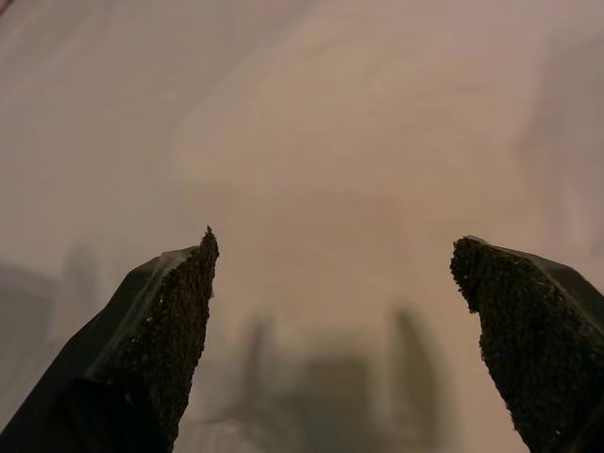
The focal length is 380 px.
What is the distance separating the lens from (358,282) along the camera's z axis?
17.2cm

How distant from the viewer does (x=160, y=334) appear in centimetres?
6.9

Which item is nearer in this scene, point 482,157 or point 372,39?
point 482,157

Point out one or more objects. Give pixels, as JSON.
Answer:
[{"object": "cream pillow", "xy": [359, 142]}]

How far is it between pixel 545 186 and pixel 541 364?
0.13 metres

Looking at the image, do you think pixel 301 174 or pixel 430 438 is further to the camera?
pixel 301 174

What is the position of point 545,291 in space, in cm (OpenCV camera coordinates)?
(4.5, 1.3, 7.1)

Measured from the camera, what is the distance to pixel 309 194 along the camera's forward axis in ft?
0.64

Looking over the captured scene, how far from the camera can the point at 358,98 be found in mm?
213

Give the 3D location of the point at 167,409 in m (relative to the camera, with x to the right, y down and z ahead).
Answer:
(-0.026, 0.035, 0.071)

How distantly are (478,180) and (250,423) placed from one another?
0.15 meters

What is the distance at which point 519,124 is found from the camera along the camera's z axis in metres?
0.18

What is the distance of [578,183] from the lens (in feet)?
0.57

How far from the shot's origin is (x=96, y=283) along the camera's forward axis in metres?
0.22

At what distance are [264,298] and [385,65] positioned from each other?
0.483ft

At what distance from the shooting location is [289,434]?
16.5 centimetres

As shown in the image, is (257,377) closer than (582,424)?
No

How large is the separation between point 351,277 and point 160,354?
11.4 cm
